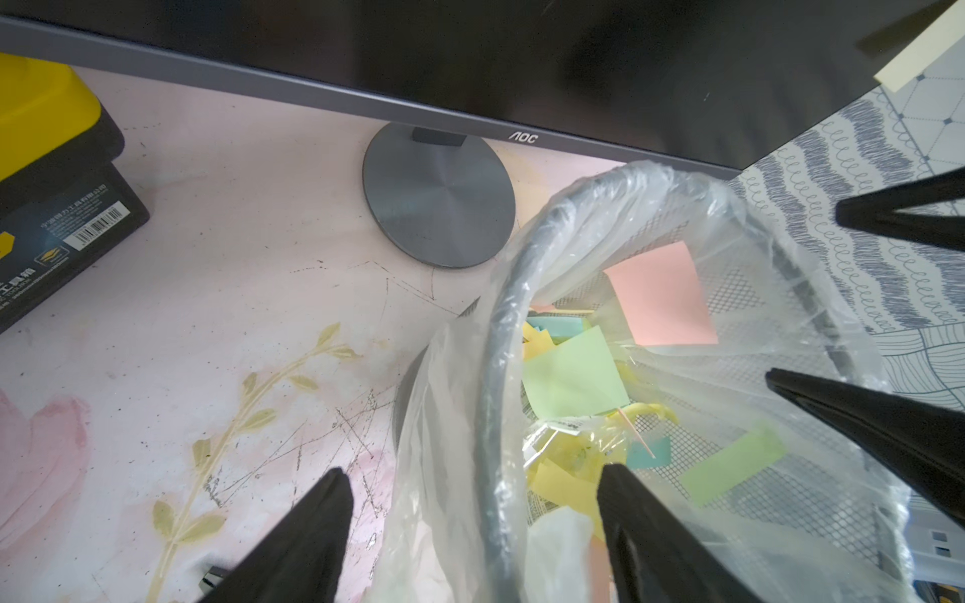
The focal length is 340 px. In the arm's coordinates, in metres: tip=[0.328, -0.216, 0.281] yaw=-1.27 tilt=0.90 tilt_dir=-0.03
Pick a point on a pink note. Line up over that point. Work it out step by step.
Pink note: at (655, 281)
Where the gripper would land: (375, 448)
Error right in the picture ≈ 0.146 m
Error up in the picture ≈ 0.100 m
Picture right, in the arm's axes = (cos(yaw), sin(yaw)) = (cos(-1.27), sin(-1.27)) = (0.296, -0.955)
Picture up, in the arm's axes = (-sin(yaw), cos(yaw)) = (0.955, 0.296)
Move = error right × picture right + error up × picture up = 0.146 × (0.296, -0.955) + 0.100 × (0.955, 0.296) = (0.139, -0.110) m
Target = tip + move = (0.328, -0.216) + (0.139, -0.110) = (0.467, -0.326) m
Length of the move = √(0.139² + (-0.110)²) = 0.177 m
Lined up to begin with (within 0.02 m)? 0.177 ≥ 0.02, so no
